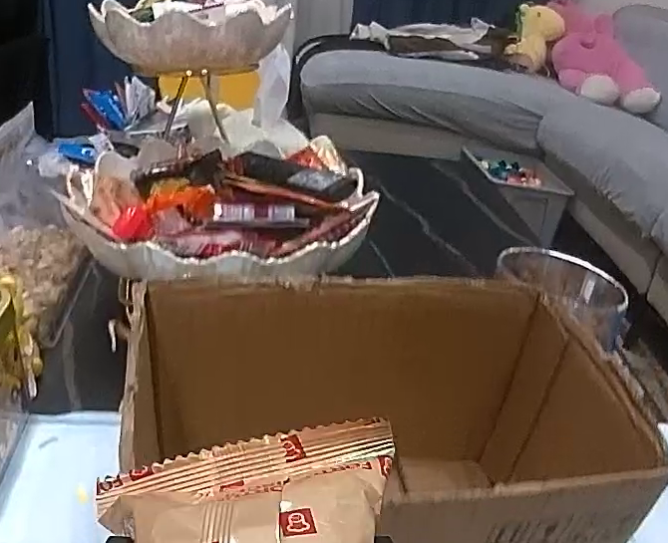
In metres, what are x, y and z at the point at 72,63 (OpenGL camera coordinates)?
(-1.048, 0.923, -2.321)

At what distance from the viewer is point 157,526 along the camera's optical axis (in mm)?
100

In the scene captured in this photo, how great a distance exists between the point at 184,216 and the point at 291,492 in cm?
41.2

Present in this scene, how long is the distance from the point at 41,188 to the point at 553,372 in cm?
47.2

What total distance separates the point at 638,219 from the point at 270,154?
1.02 metres

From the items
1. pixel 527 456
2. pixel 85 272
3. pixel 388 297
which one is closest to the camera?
pixel 388 297

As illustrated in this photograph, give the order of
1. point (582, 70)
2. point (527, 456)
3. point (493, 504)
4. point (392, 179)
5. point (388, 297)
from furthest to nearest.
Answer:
point (582, 70) > point (392, 179) > point (527, 456) > point (388, 297) > point (493, 504)

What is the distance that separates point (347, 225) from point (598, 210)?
123.3cm

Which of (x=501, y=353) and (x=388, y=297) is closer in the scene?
(x=388, y=297)

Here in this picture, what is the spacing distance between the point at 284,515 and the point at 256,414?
0.26 meters

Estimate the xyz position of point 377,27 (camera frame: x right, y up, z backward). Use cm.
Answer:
(17.3, 87.3, -206.6)

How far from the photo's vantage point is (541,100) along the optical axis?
1.89 metres

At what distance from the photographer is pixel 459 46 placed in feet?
6.70

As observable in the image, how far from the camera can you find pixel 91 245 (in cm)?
45.9

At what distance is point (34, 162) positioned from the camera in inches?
21.94

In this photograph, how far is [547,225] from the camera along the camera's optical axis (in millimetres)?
1729

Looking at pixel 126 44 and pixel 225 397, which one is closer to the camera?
pixel 225 397

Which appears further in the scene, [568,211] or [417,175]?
[568,211]

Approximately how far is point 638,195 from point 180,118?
1036 mm

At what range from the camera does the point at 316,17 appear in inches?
97.10

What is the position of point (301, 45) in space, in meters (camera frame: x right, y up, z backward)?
(-0.109, 0.956, -2.459)

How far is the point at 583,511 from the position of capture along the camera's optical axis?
0.22 metres

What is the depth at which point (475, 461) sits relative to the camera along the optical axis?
411 mm
